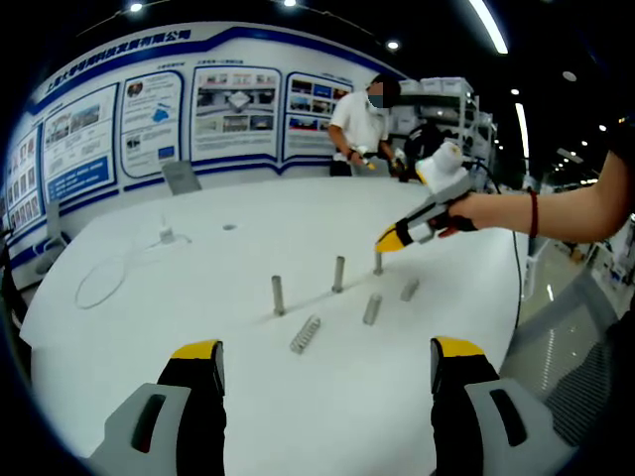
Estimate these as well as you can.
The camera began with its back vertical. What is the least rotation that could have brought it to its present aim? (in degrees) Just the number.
25

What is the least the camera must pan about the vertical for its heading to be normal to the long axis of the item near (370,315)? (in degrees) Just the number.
65

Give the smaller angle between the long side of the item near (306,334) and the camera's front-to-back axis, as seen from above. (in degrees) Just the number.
25

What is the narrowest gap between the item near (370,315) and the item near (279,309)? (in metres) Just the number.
0.105

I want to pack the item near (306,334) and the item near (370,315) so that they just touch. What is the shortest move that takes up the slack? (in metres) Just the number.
0.058

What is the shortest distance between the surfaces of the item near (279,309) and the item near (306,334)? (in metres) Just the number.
0.035

